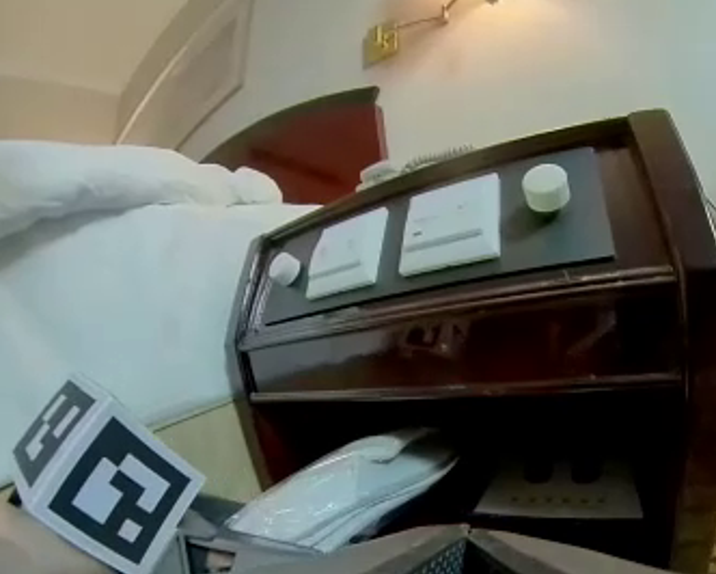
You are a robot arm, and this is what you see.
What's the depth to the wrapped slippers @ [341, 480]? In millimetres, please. That's 260 mm.
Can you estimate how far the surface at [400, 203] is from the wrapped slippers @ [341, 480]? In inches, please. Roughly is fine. 11 in or so.
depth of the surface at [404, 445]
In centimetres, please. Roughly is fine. Approximately 29 cm.
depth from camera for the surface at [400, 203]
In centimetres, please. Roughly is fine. It's roughly 34 cm from the lens.
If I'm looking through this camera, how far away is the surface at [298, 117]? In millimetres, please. About 1114 mm.
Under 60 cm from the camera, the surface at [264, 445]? yes
